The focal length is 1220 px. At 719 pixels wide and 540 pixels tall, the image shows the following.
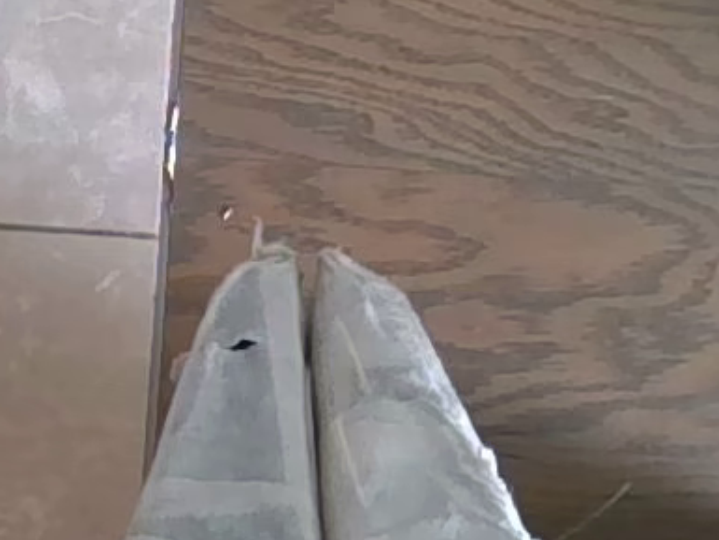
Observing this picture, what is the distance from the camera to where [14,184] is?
22.27 inches

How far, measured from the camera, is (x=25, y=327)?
564 millimetres

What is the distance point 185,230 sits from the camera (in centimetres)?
57.9

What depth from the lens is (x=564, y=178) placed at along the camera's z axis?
599 millimetres

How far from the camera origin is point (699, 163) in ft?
1.990

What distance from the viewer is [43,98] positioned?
1.866 feet

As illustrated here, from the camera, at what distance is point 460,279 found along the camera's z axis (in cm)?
59.4

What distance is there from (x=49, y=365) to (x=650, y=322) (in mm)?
293

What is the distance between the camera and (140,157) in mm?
574

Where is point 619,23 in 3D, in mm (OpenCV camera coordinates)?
(122, -117, 602)

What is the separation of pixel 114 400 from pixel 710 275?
0.969 feet

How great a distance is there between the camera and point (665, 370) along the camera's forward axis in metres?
0.605

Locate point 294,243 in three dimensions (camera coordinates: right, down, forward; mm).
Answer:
(-32, -13, 584)

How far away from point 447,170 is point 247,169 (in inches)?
3.80

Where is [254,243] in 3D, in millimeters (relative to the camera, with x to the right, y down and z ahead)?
(-51, -13, 582)
